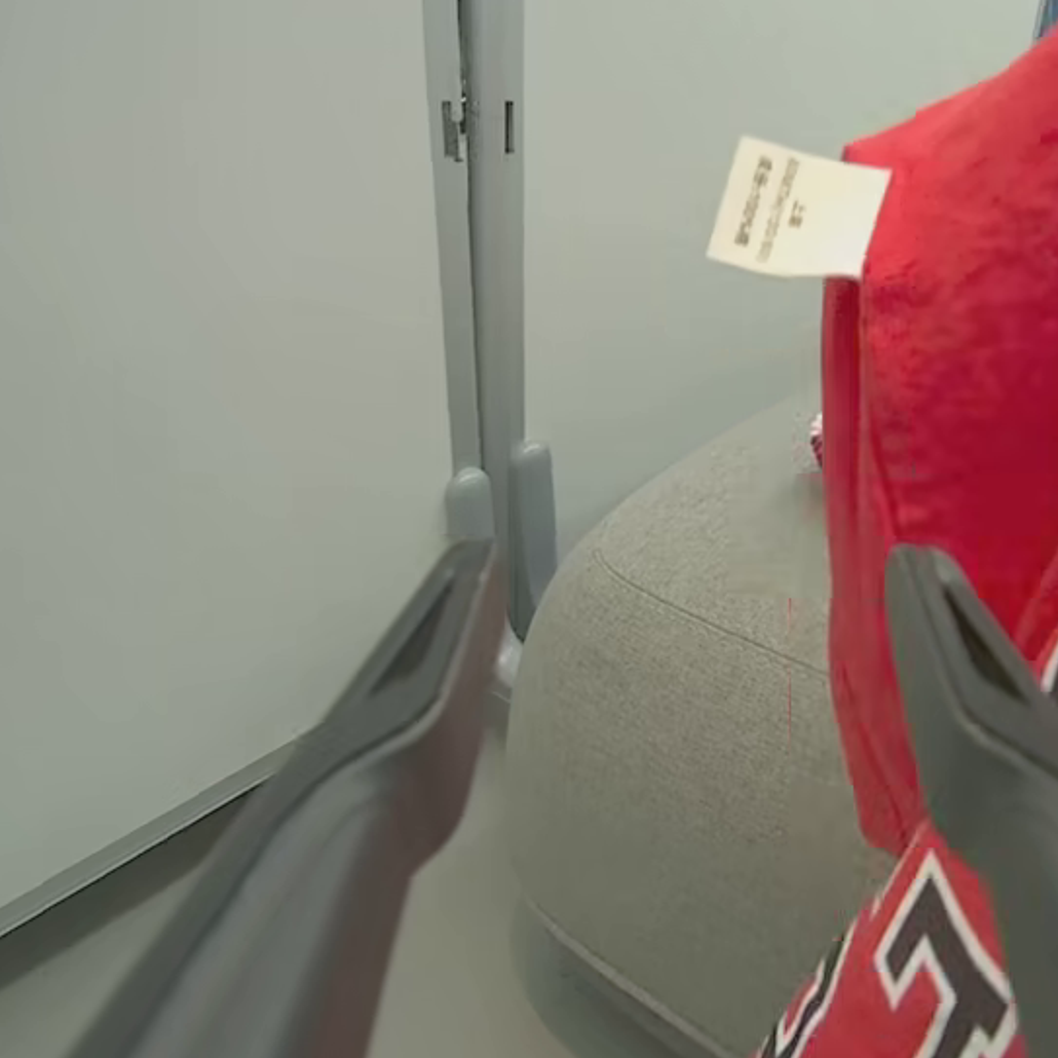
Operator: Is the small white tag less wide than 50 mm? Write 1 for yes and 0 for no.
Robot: 1
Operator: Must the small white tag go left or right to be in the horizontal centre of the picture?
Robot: left
